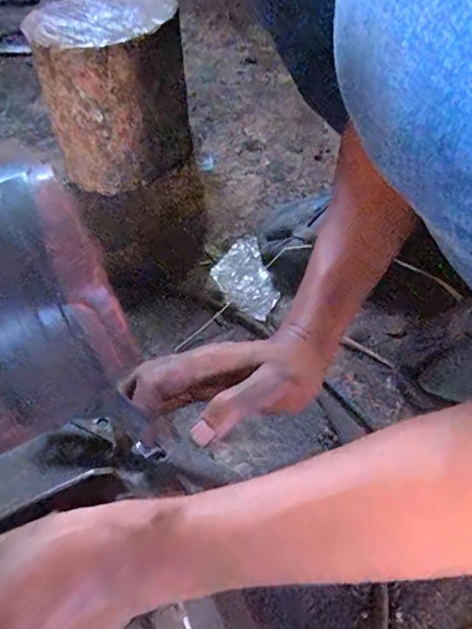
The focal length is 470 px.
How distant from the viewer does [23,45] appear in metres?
1.027

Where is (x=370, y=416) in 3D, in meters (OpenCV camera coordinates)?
(0.129, 0.098, 0.448)

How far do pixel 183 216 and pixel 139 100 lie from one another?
0.155 m

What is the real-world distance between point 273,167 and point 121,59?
0.251 meters

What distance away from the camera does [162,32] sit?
22.88 inches

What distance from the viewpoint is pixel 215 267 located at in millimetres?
567

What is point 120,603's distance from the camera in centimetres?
24.2

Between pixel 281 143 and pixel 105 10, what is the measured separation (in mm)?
296

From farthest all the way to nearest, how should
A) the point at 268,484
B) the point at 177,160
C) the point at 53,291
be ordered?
the point at 177,160 > the point at 268,484 > the point at 53,291

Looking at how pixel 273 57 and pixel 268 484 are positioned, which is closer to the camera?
pixel 268 484

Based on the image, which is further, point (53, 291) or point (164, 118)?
point (164, 118)

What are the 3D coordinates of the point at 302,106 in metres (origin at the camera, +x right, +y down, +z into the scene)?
(0.112, -0.352, 0.785)

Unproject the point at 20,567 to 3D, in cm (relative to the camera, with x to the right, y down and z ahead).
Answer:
(-10.8, 12.8, 24.5)

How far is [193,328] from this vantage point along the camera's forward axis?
1.715 feet

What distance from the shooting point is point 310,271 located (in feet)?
1.213

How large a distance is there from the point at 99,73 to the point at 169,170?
17.7cm

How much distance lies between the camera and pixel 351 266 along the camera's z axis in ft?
1.161

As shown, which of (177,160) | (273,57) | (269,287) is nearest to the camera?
(269,287)

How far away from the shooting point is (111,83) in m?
0.559

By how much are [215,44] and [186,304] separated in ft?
2.192

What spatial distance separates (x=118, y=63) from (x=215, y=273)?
0.876 ft

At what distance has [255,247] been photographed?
0.585 m

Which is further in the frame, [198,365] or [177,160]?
[177,160]
